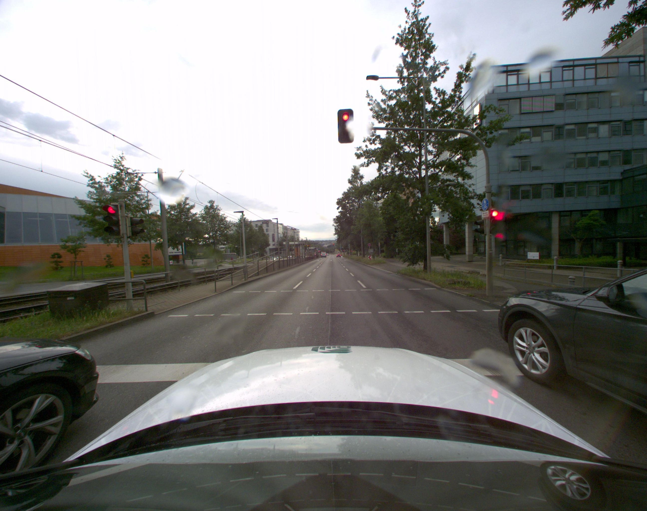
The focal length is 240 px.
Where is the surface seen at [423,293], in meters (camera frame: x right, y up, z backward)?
(3.67, -1.49, -9.33)

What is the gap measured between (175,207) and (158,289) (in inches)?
1416

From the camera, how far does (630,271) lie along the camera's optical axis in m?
2.09

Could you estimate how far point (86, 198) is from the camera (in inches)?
1134

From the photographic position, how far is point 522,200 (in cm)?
2909

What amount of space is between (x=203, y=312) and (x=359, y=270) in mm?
17309

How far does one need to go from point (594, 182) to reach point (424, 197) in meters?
31.2

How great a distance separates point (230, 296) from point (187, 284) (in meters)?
6.64

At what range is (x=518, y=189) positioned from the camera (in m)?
33.0

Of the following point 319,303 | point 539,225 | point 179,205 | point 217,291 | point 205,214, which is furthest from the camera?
point 205,214

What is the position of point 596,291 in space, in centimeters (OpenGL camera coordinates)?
(231, -32, -208)

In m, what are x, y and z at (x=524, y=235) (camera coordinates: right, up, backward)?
(25.96, 2.45, -31.97)

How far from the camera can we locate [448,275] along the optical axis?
13085mm

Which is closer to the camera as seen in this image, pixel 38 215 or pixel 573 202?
pixel 573 202

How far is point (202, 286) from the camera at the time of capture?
12.4 metres

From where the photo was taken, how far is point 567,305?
239 cm

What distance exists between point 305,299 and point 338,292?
6.23ft

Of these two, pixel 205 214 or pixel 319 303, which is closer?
pixel 319 303

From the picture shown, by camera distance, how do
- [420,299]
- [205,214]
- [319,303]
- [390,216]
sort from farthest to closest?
[205,214]
[390,216]
[420,299]
[319,303]

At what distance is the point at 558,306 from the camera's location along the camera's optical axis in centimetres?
249

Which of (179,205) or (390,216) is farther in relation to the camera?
(390,216)

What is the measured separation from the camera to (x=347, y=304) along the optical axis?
7.49 m

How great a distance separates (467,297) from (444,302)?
135 cm
